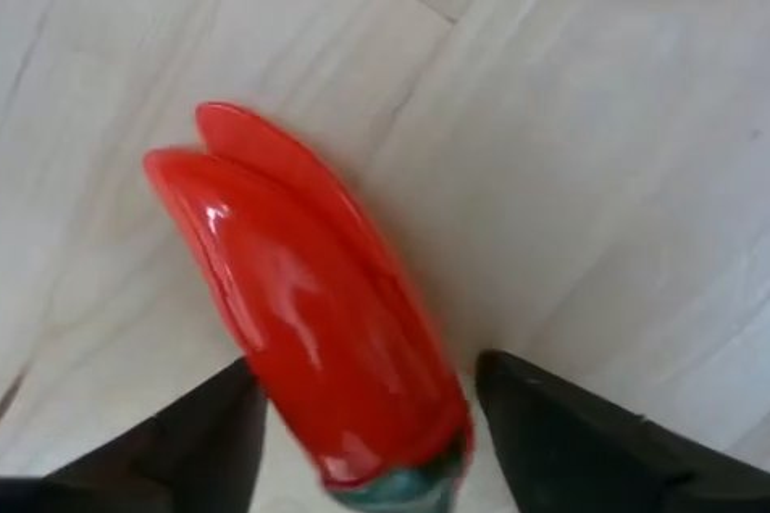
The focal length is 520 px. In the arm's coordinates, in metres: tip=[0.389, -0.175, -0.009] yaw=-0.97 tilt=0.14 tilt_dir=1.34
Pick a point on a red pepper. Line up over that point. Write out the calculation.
Red pepper: pixel (312, 325)
Going straight down, the gripper lands at: (364, 374)
Gap right in the picture ≈ -0.008 m
Gap up in the picture ≈ 0.018 m
Picture right, in the arm's axes = (cos(yaw), sin(yaw)) = (cos(-0.97), sin(-0.97)) = (0.565, -0.825)
Picture up, in the arm's axes = (-sin(yaw), cos(yaw)) = (0.825, 0.565)
Move = gap right × picture right + gap up × picture up = -0.008 × (0.565, -0.825) + 0.018 × (0.825, 0.565) = (0.010, 0.017) m
Target = tip + move = (0.389, -0.175) + (0.010, 0.017) = (0.399, -0.158) m
Distance to move = √(0.010² + 0.017²) = 0.01972 m
Lined up before the move (within 0.02 m)? 0.01972 < 0.02, so yes
